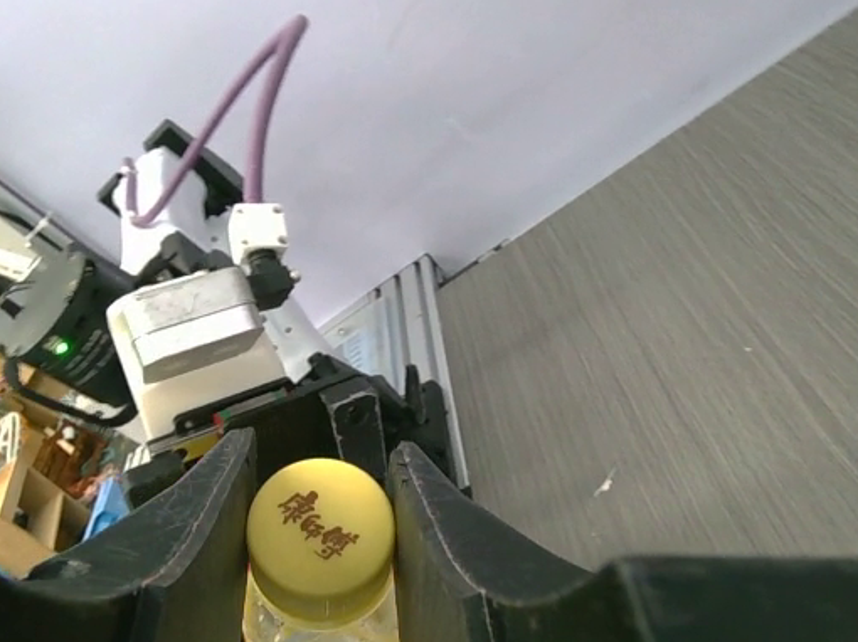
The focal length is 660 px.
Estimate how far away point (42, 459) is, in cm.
307.5
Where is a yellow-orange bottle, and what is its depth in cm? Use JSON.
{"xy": [322, 626], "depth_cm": 12.3}
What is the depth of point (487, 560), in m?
0.078
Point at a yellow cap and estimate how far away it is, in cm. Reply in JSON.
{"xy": [322, 521], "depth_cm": 12.2}
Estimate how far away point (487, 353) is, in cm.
60.1
